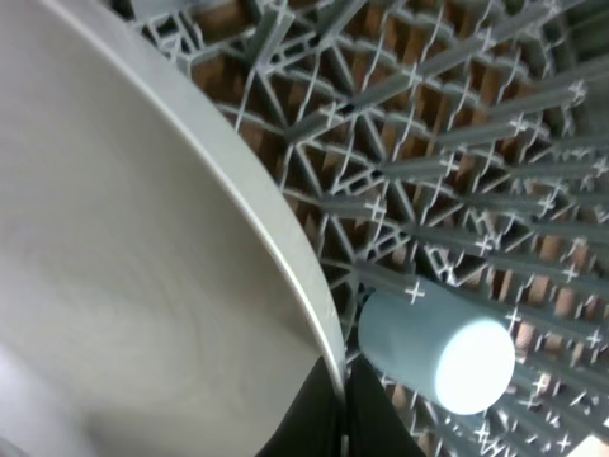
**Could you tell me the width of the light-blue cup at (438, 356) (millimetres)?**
63 millimetres

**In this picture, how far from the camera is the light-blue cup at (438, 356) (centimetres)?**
22.6 centimetres

